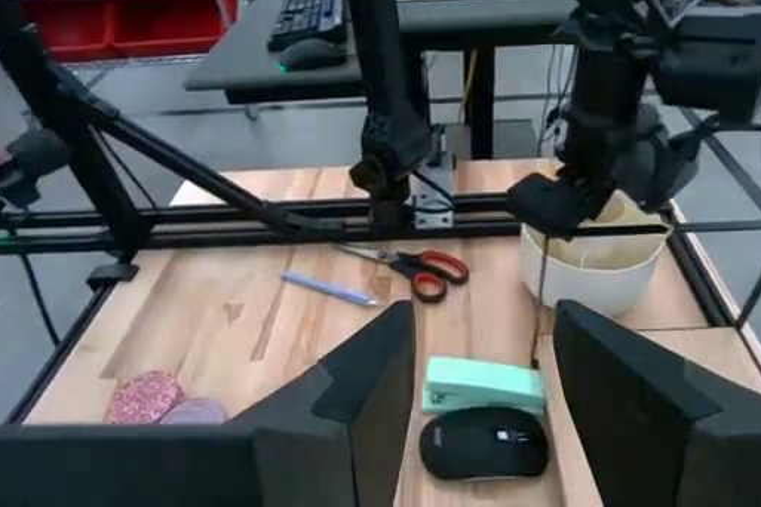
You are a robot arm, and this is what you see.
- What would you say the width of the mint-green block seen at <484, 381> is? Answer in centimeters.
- about 3.6cm
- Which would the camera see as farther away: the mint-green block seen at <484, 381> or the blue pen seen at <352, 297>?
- the blue pen
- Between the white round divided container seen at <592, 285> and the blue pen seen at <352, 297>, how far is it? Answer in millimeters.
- about 279mm
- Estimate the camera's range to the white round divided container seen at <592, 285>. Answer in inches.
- about 19.7in
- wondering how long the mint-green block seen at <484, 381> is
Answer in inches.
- about 4.3in
